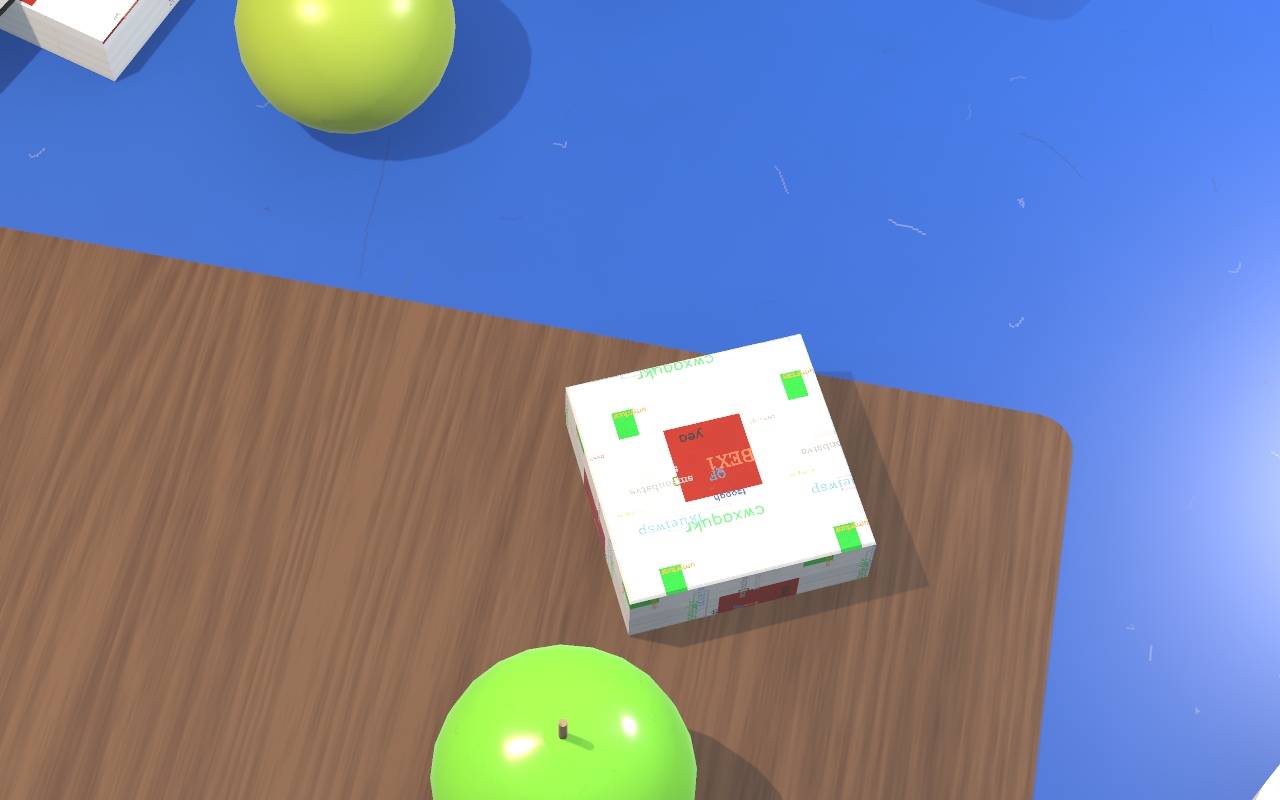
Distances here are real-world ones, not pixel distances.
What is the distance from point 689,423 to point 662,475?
0.021 metres

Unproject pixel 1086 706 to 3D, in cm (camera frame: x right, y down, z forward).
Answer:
(14.3, 9.8, 72.3)

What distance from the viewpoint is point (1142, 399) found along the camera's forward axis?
2.551 ft

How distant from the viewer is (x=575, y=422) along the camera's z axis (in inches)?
29.12

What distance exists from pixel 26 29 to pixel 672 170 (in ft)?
0.801

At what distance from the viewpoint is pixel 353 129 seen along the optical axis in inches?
31.38

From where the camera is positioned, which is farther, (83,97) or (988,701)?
(83,97)

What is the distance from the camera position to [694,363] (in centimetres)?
75.0

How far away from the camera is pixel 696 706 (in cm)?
71.9

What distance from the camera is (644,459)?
2.401 feet

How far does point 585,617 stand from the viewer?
733 mm

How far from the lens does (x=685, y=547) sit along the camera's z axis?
0.717m

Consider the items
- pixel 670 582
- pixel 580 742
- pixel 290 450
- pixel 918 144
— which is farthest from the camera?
pixel 918 144

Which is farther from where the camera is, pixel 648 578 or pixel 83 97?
pixel 83 97

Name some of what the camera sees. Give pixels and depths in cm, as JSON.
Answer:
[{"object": "box", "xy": [717, 483], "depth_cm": 72.8}]

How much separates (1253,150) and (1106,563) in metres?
0.182

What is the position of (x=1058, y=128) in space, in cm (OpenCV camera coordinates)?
(15.4, -10.0, 83.2)

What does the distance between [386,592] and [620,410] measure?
9.7 cm
